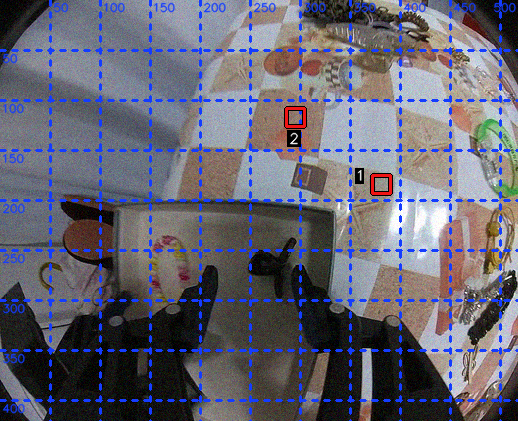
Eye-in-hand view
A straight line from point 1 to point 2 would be nine centimetres long.
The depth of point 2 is fifteen centimetres.
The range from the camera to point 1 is twelve centimetres.
